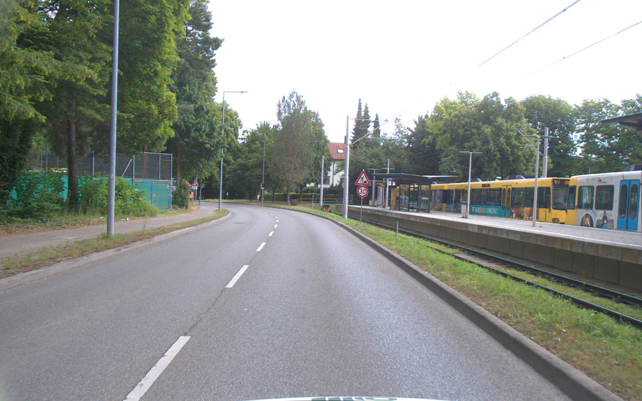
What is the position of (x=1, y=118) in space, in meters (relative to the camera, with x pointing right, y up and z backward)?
(-6.25, 1.44, -10.38)

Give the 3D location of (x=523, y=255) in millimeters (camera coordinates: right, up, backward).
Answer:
(7597, -2126, -20776)

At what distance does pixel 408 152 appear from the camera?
79.9 metres

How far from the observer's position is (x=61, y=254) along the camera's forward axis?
11668mm

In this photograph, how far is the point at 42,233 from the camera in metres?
16.8

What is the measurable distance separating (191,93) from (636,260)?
33.8 m

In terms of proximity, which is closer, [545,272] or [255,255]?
[255,255]

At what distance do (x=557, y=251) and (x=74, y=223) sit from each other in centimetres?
1750

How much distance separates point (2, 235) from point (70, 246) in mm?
3331

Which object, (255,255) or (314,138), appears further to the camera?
(314,138)

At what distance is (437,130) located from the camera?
76447 mm

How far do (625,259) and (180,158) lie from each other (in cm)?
3462

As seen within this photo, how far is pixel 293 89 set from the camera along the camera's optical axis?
234 ft

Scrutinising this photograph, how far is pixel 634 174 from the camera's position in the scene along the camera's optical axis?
2306 centimetres

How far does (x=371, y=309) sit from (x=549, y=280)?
30.6 ft

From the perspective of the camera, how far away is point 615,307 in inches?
441

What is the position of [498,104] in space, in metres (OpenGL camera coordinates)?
(21.15, 10.92, -66.36)

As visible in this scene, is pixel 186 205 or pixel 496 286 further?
pixel 186 205

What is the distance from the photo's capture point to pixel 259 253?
47.2 feet

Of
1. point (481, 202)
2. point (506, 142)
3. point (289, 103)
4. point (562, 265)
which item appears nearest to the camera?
point (562, 265)

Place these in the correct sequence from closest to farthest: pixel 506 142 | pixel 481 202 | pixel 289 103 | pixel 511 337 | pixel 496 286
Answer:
pixel 511 337
pixel 496 286
pixel 481 202
pixel 506 142
pixel 289 103

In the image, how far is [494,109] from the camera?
6627cm

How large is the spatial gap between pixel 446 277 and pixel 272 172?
63.2 m
